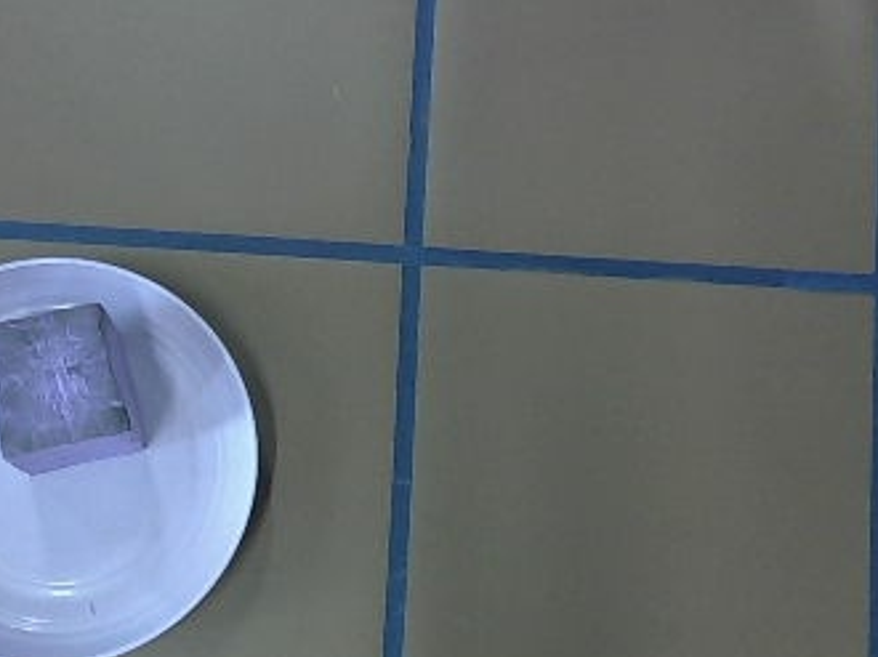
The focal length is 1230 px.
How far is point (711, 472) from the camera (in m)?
0.62
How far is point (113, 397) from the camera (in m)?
0.56
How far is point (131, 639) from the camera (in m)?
0.59
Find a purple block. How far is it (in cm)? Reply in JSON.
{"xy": [59, 387], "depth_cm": 55.2}
